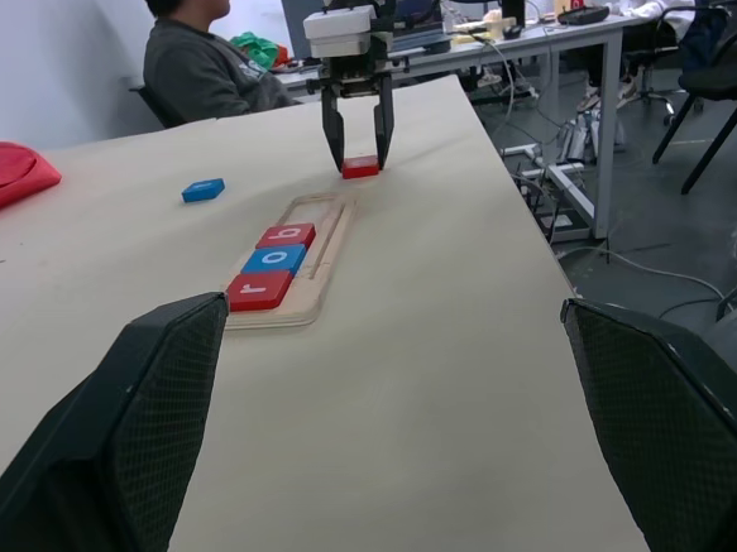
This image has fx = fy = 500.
what is distance of the surface at (47, 178) to the camera
Give it in millimetres. Roughly is fine. Answer in JSON.
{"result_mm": 556}
Estimate depth: the person @ (202, 63). Give it in millimetres. Roughly is fine. Answer in JSON.
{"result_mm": 914}
Tell me which of the surface at (434, 49) and the surface at (278, 66) is more distant from the lens. Answer in JSON.
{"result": "surface at (278, 66)"}
Camera-to-surface at (191, 380) range, in millimetres? Roughly is fine. Answer in JSON.
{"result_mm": 78}
